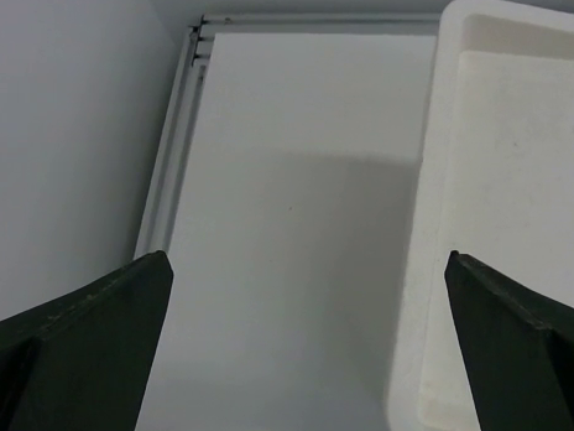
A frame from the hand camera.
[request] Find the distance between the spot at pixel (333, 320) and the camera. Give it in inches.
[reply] About 20.1 inches
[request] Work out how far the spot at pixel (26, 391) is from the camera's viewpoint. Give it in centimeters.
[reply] About 8.4 centimeters
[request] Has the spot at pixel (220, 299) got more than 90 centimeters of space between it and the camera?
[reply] No
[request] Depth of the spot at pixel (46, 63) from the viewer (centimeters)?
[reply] About 49.6 centimeters
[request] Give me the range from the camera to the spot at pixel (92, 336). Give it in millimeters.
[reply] About 105 millimeters
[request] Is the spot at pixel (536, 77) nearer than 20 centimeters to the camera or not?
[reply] No
